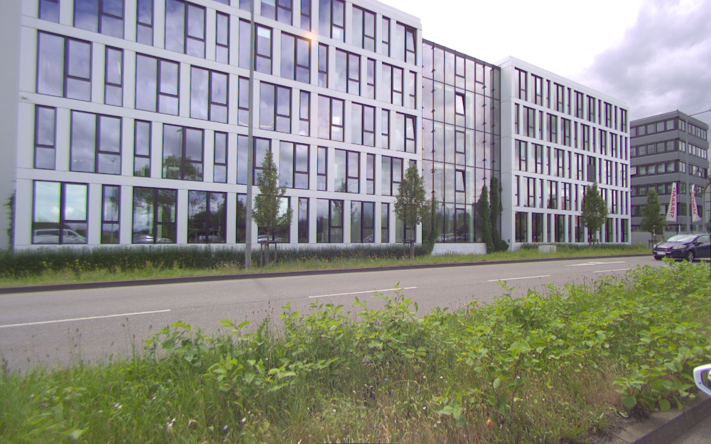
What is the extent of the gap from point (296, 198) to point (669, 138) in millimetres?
66498

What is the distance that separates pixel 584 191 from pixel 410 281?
104 ft

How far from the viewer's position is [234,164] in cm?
2235

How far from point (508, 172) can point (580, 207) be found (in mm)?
7304

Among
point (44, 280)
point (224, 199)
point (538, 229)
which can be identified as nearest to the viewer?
point (44, 280)

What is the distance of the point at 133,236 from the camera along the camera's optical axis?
1967 centimetres

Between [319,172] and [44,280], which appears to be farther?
[319,172]

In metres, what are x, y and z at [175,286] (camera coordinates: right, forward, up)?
(-4.45, 8.88, -1.44)

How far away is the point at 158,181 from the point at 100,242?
13.5 ft

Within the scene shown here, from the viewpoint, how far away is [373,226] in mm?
27618

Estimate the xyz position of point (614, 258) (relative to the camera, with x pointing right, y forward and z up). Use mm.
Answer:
(12685, 18080, -1611)

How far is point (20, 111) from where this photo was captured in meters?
17.2

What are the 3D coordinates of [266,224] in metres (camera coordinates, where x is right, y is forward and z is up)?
(-4.78, 18.97, 0.04)

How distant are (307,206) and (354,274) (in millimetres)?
14111

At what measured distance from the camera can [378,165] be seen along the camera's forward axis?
27789mm

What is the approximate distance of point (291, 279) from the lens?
10.1 meters

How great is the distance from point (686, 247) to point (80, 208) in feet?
102

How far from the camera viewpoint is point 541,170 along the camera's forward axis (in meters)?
39.0

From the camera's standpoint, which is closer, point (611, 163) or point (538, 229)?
point (538, 229)

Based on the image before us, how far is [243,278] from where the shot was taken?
401 inches

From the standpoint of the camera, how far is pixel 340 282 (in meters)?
9.79

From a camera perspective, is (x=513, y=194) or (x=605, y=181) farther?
(x=605, y=181)

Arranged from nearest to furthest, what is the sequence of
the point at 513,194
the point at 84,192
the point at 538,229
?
the point at 84,192 < the point at 513,194 < the point at 538,229
